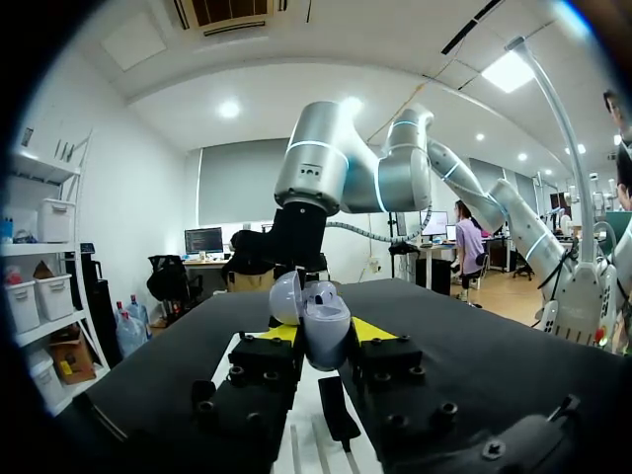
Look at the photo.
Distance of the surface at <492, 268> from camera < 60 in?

No.

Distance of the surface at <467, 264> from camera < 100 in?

Yes.

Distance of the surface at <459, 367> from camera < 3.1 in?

No.

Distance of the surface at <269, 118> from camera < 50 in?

No.

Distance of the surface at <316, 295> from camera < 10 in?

Yes.

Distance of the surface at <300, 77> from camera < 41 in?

No.

